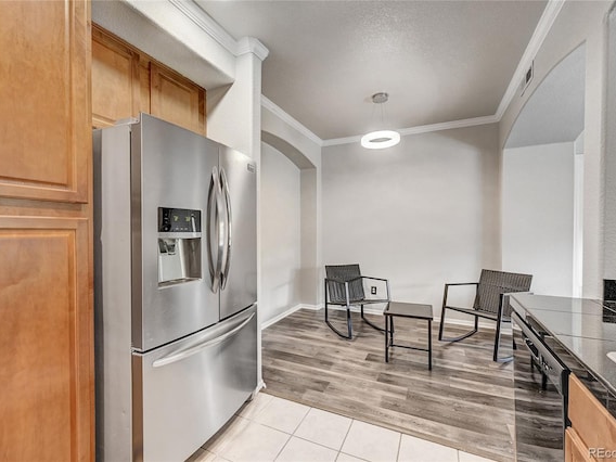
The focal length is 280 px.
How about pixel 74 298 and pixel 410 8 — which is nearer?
pixel 74 298

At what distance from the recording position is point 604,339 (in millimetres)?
892

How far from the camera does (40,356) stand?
1.02m

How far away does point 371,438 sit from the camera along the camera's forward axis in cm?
170

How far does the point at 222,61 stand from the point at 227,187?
107cm

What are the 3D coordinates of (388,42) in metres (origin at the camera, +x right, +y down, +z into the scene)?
(0.64, -1.48, 2.16)

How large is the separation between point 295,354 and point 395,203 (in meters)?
2.56

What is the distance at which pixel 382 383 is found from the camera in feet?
7.57

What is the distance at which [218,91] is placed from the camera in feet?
7.44

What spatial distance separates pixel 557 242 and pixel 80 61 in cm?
449

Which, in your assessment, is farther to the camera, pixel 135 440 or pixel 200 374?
pixel 200 374

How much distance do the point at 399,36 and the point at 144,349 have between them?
8.59ft

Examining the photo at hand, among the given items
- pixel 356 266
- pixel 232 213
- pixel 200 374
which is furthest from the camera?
pixel 356 266

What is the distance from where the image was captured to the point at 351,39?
83.7 inches

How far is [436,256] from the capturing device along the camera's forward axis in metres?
3.89

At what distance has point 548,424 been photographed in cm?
92

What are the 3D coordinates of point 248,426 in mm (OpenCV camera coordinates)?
(-386, 1287, 1818)

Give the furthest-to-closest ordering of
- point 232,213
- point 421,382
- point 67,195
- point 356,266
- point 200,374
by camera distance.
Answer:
1. point 356,266
2. point 421,382
3. point 232,213
4. point 200,374
5. point 67,195

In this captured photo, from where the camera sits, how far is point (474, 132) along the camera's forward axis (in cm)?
370

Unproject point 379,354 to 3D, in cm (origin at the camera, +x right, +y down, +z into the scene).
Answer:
(74, 128, 285)

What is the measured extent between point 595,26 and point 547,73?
26.9 inches

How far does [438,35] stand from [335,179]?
258cm

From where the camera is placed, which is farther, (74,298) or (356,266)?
(356,266)
